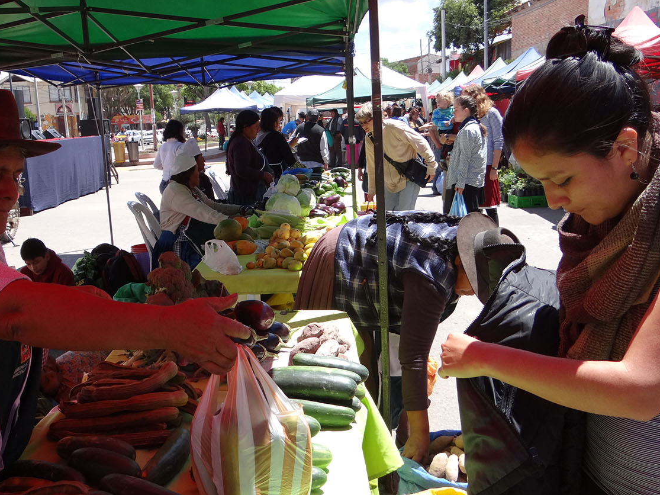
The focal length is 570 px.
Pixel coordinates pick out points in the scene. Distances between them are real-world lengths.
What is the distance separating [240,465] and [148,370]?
731 mm

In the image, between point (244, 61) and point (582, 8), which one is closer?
point (244, 61)

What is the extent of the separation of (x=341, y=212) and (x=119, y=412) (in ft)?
16.3

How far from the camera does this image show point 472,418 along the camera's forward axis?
1581mm

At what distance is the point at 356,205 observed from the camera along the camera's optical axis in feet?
22.9

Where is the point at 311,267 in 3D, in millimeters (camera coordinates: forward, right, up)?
(3379, -113, -118)

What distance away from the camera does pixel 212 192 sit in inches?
340

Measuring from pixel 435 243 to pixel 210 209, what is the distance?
3.16 metres

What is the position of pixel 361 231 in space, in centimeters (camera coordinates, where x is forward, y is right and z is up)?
(313, 17, 9)

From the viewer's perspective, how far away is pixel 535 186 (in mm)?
11726

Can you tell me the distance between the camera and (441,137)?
39.9ft

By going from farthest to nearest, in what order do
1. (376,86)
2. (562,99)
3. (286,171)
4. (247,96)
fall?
1. (247,96)
2. (286,171)
3. (376,86)
4. (562,99)

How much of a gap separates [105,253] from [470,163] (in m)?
4.64

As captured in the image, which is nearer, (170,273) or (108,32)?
(170,273)

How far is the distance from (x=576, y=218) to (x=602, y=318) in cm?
34

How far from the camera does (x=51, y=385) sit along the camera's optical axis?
2329mm

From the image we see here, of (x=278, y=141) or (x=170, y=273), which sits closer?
(x=170, y=273)

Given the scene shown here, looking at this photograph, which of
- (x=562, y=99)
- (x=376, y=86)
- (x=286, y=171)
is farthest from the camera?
(x=286, y=171)

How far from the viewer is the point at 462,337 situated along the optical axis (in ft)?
4.85

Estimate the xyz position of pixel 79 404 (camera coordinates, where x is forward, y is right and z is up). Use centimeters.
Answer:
(185, -85, -53)

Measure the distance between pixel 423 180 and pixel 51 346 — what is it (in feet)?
22.0

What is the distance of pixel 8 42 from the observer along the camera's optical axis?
491 centimetres

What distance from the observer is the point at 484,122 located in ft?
27.5
